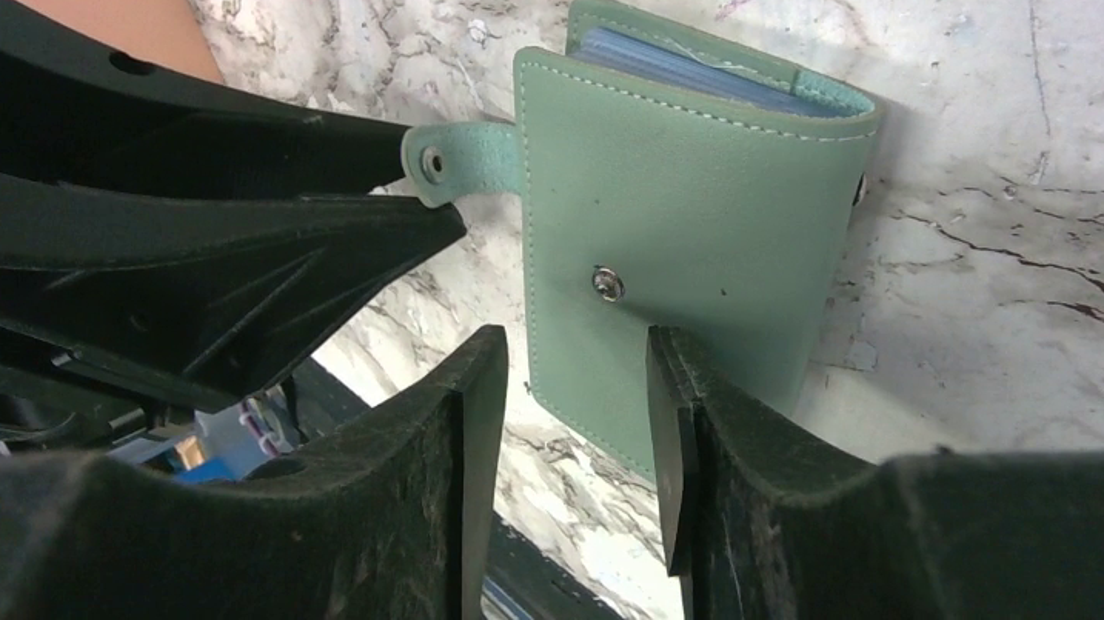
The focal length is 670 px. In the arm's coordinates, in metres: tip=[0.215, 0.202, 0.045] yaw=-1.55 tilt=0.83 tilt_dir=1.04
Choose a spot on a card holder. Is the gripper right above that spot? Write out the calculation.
Card holder: at (684, 185)
Where the gripper would land: (612, 317)
Error right in the picture ≈ 0.020 m
Error up in the picture ≈ 0.039 m
Picture right, in the arm's axes = (cos(yaw), sin(yaw)) = (cos(-1.55), sin(-1.55)) = (0.021, -1.000)
Picture up, in the arm's axes = (-sin(yaw), cos(yaw)) = (1.000, 0.021)
Move = error right * picture right + error up * picture up = 0.020 * (0.021, -1.000) + 0.039 * (1.000, 0.021) = (0.039, -0.019) m
New position = tip + move = (0.215, 0.202) + (0.039, -0.019) = (0.254, 0.183) m
Length of the move = sqrt(0.039^2 + (-0.019)^2) = 0.043 m
Lined up (within 0.02 m)? 0.043 >= 0.02, so no
